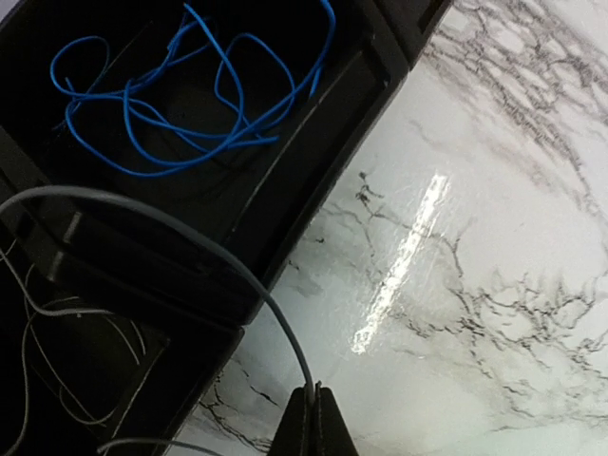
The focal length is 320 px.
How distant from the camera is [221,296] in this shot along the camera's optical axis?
0.093 meters

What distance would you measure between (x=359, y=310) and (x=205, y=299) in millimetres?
68

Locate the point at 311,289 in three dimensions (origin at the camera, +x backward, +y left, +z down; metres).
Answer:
(-0.134, 0.000, 0.023)

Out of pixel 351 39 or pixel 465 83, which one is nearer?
pixel 351 39

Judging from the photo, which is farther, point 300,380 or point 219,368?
point 300,380

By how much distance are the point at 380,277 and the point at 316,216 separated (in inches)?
1.50

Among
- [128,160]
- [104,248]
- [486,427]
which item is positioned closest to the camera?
[104,248]

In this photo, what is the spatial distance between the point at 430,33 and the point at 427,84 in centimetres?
3.3

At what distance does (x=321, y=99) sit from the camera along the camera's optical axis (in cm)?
9.9

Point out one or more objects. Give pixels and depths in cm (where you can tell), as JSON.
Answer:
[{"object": "black bin", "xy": [322, 161], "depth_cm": 10.5}, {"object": "blue cable", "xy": [190, 104]}, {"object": "thin grey cable", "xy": [190, 233]}]

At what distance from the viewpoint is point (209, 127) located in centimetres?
14.5

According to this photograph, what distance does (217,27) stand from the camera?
0.135 meters

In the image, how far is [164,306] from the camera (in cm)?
8.0

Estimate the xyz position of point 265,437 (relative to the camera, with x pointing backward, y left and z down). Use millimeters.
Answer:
(-123, 20, 91)

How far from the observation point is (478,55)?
0.152 meters

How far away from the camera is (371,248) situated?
0.136m

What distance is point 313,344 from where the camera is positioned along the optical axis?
13.0 centimetres

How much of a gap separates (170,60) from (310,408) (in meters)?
0.177
